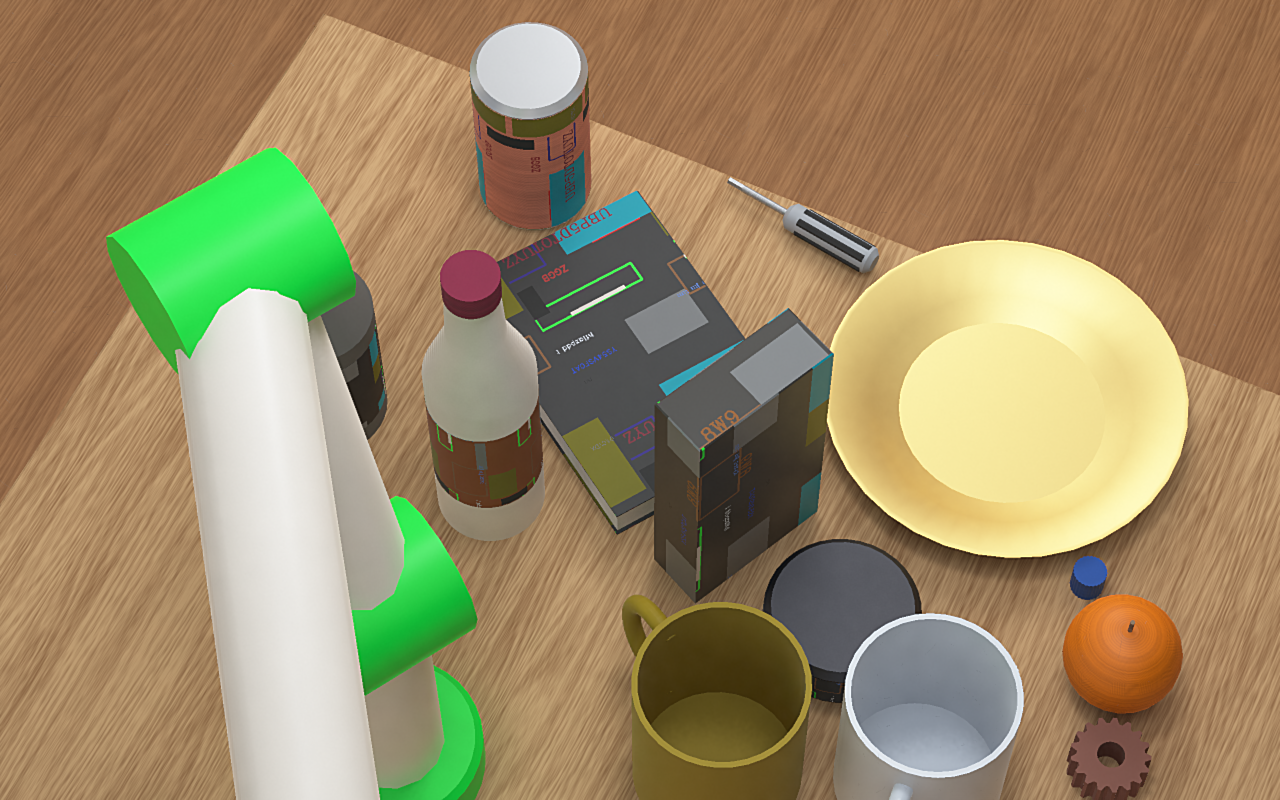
Operator: depth from camera for the cap at x=1088, y=578
A rough figure will do. Don't use digits.
Robot: One hundred sixty-five centimetres.
Operator: Say the depth of the can at x=838, y=604. A rough figure will do. Don't use digits.
Robot: One hundred sixty-three centimetres.
Operator: Pick the nearer of the mug at x=716, y=703 and point x=378, y=484.
Robot: Point x=378, y=484.
Operator: Estimate the real-world distance between the cap at x=1088, y=578 and the mug at x=716, y=703. A rough figure will do. Don't use digits.
Robot: Twenty-one centimetres.
